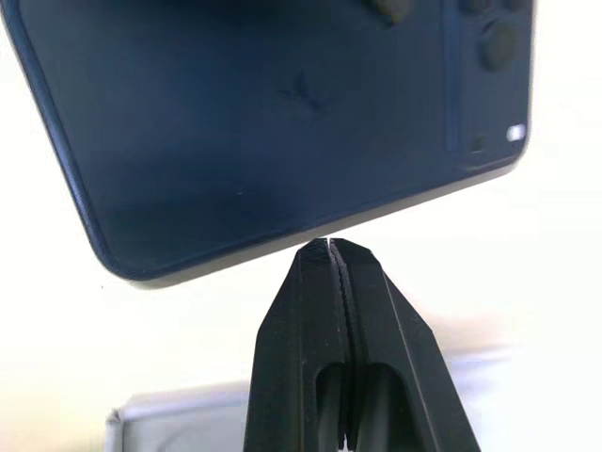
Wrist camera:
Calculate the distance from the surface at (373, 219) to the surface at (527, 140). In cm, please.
9.9 cm

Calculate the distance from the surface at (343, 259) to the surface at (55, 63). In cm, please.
10.3 cm

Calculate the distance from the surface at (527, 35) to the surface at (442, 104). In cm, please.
6.1 cm

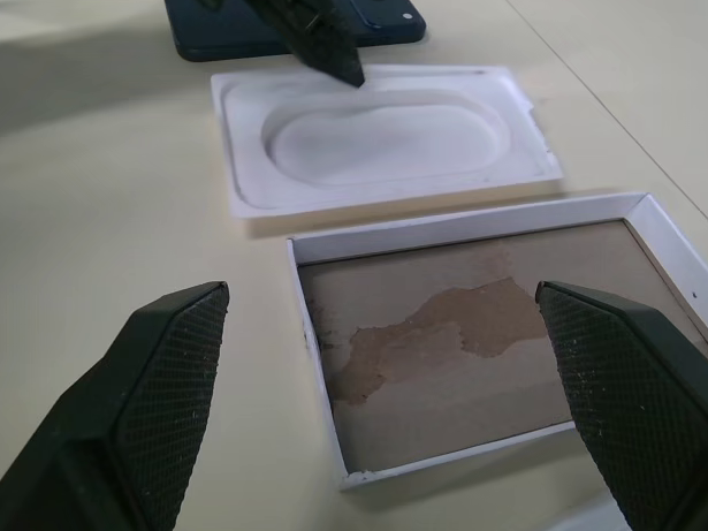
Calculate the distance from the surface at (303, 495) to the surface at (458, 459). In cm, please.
5.5 cm

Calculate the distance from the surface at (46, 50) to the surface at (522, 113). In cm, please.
28.1 cm

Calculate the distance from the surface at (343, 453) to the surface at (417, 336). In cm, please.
5.6 cm

